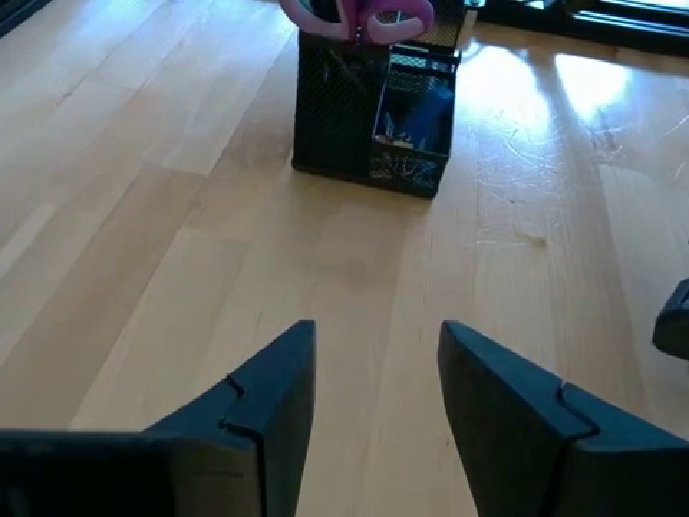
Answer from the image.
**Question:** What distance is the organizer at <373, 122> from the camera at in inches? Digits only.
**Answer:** 11.4

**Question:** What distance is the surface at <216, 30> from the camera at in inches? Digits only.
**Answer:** 17.5

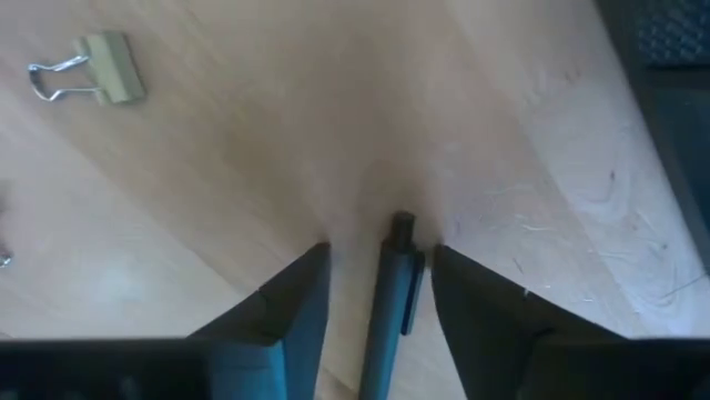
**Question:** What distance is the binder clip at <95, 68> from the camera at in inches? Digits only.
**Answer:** 2.9

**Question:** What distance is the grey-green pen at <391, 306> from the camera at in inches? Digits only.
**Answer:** 3.8

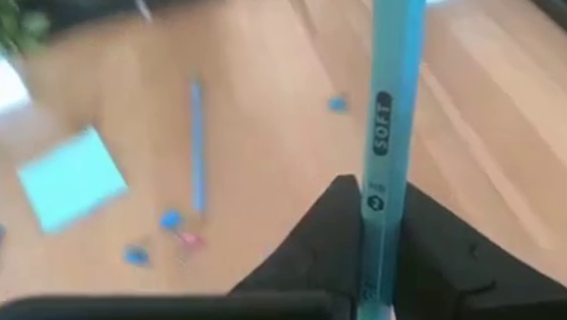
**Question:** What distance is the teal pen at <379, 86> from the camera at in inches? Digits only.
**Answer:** 2.9

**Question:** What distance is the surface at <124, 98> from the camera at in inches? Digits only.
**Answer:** 20.7

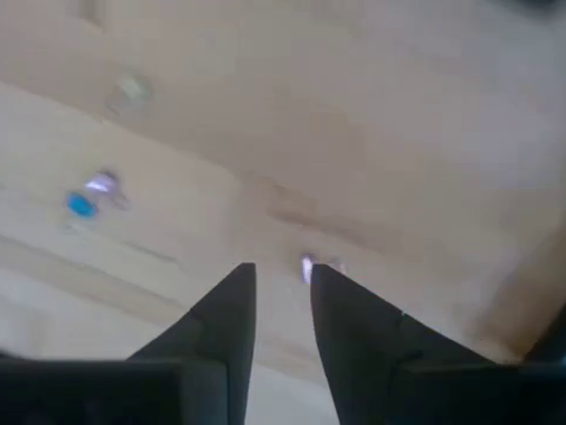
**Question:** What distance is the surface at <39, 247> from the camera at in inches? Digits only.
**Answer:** 8.9

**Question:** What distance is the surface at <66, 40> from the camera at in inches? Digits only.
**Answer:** 7.6

